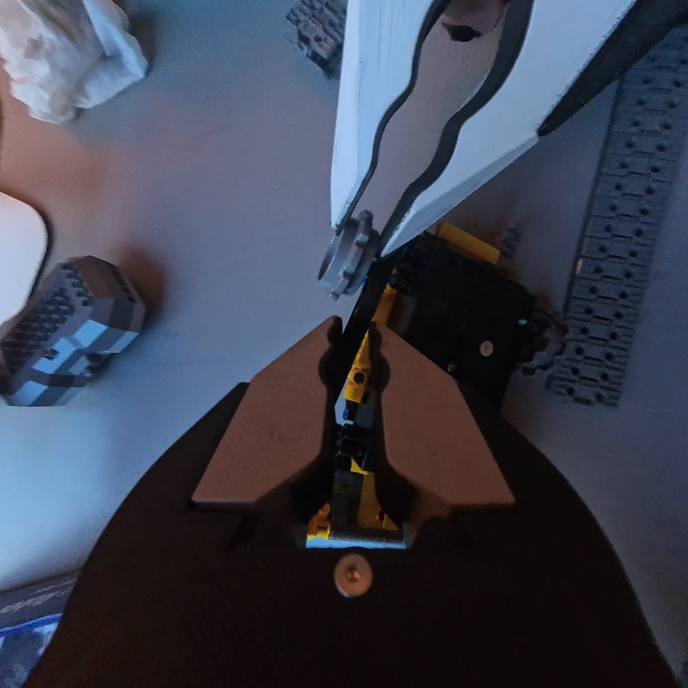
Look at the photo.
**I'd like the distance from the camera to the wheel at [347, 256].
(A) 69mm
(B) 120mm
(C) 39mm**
B

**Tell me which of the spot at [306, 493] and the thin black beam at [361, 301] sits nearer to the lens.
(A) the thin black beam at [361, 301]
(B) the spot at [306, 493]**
B

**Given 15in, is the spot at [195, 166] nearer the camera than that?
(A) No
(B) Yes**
B

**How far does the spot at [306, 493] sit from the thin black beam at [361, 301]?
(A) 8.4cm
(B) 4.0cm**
A

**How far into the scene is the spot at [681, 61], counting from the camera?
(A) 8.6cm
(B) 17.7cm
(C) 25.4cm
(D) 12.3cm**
B

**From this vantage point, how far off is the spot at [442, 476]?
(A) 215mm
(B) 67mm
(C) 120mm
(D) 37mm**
B

